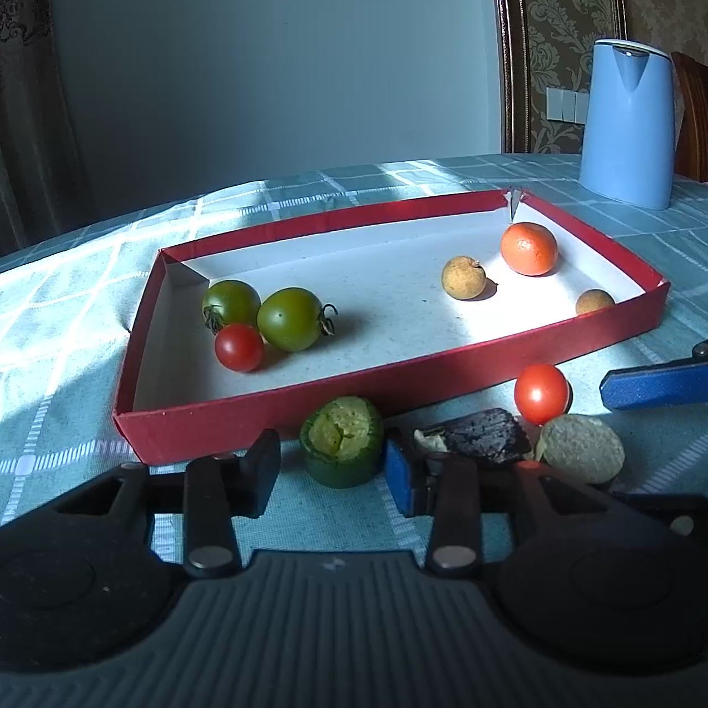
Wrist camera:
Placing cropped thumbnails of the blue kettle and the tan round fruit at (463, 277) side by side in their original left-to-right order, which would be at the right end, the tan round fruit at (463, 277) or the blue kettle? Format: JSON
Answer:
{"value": "the blue kettle"}
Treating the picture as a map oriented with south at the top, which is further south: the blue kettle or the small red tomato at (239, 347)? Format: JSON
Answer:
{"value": "the blue kettle"}
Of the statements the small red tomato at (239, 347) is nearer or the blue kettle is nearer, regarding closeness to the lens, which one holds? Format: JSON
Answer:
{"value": "the small red tomato is nearer"}
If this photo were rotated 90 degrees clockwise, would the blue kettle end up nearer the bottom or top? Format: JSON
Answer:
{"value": "bottom"}
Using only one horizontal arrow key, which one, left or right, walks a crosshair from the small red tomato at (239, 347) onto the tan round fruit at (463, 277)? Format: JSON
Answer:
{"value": "right"}
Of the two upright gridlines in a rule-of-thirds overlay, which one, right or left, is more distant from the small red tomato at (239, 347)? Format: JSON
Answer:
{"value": "right"}
